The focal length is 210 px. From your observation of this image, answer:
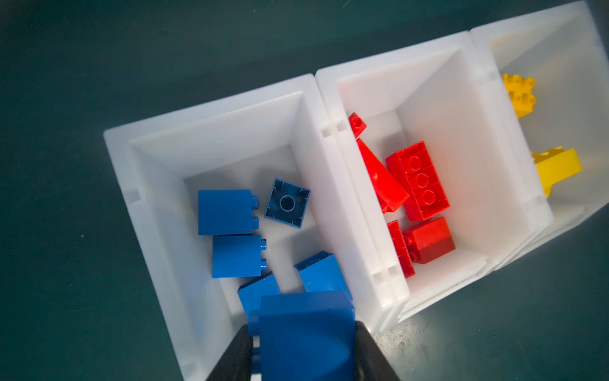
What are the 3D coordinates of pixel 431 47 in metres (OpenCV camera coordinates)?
(0.091, -0.100, 0.148)

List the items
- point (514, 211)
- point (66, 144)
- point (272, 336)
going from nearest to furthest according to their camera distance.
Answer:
point (272, 336), point (514, 211), point (66, 144)

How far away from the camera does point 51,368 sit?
0.16 meters

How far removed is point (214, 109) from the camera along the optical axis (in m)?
0.12

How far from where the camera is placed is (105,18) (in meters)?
0.19

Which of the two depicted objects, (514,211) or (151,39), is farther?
(151,39)

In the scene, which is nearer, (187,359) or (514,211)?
(187,359)

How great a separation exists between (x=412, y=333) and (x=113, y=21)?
38.7cm

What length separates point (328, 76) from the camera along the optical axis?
0.438 ft

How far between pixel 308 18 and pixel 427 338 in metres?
0.33

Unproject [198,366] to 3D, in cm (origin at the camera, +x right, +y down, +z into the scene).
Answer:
(-5.3, 7.9, 10.9)

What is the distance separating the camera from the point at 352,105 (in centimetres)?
17.5

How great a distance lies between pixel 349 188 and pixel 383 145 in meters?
0.12

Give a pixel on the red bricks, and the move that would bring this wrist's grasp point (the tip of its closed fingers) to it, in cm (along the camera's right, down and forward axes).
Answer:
(419,181), offset (11.2, -6.8, 10.7)

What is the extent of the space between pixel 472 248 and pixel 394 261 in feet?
0.39

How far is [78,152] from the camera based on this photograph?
17.7cm

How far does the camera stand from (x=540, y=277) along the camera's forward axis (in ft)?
0.79

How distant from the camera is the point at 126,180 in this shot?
11.1 cm
